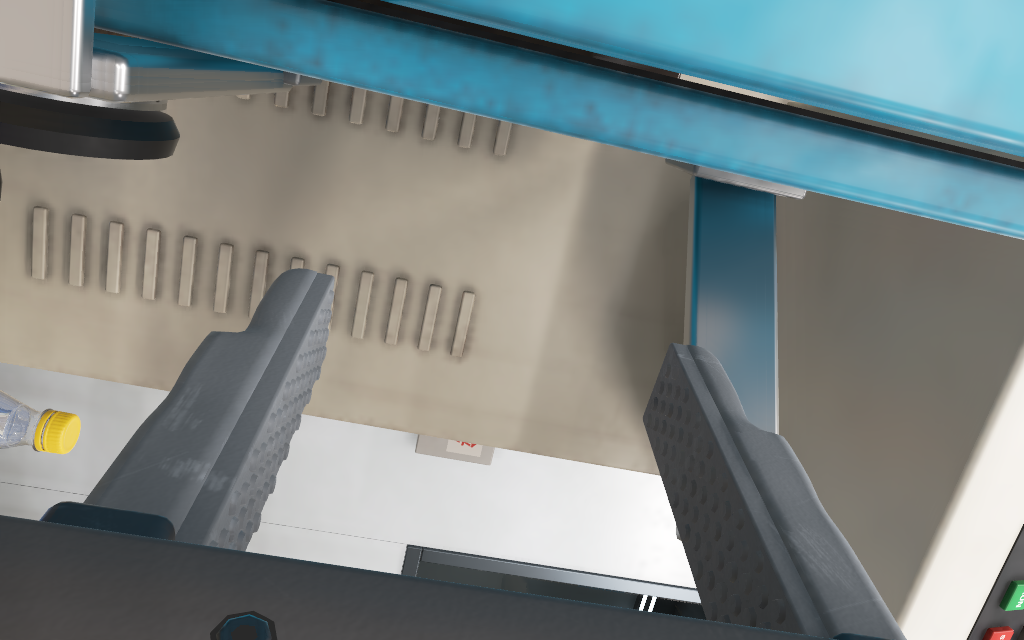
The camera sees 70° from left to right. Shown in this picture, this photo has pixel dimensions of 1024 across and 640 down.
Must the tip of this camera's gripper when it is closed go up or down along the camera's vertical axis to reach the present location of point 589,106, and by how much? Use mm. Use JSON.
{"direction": "up", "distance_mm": 59}

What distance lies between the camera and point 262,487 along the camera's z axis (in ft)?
0.352

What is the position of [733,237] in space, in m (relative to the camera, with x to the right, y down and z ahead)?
(0.088, -0.033, 0.291)

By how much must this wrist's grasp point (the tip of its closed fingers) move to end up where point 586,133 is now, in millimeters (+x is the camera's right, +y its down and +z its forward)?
(22, -53, 32)

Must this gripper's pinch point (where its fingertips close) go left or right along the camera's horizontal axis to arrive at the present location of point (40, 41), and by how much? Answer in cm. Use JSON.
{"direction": "left", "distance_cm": 8.4}

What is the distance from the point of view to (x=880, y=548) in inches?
18.60

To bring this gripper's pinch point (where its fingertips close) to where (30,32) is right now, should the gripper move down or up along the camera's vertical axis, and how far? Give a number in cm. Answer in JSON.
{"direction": "up", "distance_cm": 5.9}

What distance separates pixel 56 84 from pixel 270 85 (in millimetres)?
119

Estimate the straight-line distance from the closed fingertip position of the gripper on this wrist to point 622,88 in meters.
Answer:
0.075

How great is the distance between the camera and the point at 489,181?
0.748 meters

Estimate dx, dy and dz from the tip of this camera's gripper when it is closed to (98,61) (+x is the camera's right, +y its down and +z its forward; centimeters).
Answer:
(-7.7, -5.7, -1.0)

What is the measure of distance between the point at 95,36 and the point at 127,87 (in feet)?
0.151

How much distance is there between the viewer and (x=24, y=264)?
2.448 ft

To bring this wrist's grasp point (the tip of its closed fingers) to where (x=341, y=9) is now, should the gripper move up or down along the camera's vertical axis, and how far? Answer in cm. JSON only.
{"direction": "up", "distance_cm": 7.9}

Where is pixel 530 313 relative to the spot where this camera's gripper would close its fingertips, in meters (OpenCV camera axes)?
(0.023, -0.013, 0.642)

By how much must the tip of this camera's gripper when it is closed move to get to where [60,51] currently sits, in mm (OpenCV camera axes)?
(-80, -56, -17)

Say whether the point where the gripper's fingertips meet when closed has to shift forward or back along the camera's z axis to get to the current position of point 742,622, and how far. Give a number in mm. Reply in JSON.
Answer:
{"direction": "back", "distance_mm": 51}

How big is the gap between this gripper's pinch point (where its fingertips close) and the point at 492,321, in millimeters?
643

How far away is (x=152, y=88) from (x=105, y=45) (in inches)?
0.48

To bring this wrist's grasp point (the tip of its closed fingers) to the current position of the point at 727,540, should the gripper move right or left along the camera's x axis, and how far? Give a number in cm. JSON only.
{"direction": "right", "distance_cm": 3.5}
